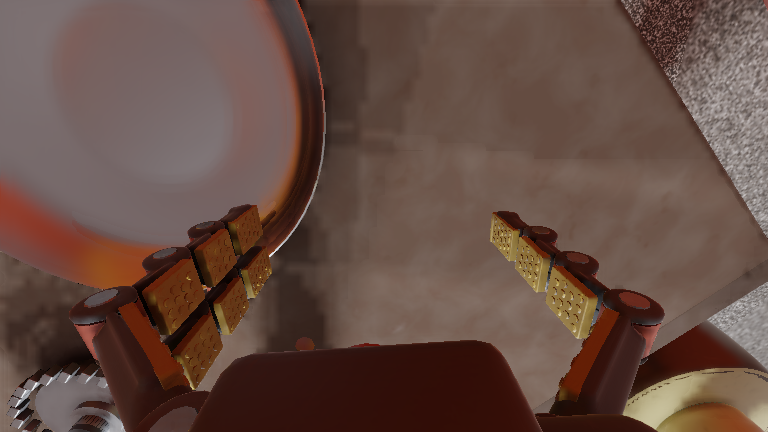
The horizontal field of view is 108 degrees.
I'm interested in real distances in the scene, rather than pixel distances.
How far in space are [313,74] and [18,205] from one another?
0.287 metres

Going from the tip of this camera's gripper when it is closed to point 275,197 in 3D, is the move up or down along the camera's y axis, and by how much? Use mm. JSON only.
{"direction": "up", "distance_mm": 27}

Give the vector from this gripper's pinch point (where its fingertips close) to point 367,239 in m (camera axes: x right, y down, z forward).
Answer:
(-0.015, 0.016, 0.143)

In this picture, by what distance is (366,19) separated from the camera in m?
0.233

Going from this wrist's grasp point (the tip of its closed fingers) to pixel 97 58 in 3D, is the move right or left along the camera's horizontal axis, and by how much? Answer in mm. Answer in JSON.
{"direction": "left", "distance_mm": 228}

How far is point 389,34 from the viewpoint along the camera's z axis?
23.8cm

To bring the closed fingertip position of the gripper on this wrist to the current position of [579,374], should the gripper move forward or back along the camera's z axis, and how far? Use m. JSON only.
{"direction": "back", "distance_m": 0.100}

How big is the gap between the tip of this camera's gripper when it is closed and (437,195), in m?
0.143

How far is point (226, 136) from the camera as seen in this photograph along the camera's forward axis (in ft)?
0.845

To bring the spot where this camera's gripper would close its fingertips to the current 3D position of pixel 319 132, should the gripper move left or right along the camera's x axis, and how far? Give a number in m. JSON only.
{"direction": "left", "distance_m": 0.045}

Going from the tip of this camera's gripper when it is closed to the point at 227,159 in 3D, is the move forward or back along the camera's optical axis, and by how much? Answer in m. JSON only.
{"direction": "forward", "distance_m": 0.096}

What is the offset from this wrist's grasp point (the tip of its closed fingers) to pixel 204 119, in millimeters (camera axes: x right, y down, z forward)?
(-155, -95, 83)

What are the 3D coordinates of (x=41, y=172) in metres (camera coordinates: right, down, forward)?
(-0.304, -0.039, 0.253)

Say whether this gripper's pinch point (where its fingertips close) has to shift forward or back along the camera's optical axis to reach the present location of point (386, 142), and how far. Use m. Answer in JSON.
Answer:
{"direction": "forward", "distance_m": 0.104}

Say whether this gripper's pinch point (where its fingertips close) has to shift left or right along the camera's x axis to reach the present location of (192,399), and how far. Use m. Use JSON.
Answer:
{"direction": "left", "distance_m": 0.032}

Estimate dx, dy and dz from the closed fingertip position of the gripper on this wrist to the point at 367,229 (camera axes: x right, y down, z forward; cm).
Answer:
(-1.4, 0.5, 13.8)

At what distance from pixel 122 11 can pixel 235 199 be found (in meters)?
0.162

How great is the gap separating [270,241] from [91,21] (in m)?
0.217

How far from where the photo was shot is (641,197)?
305mm

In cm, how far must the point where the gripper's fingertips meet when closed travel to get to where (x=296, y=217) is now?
9.7
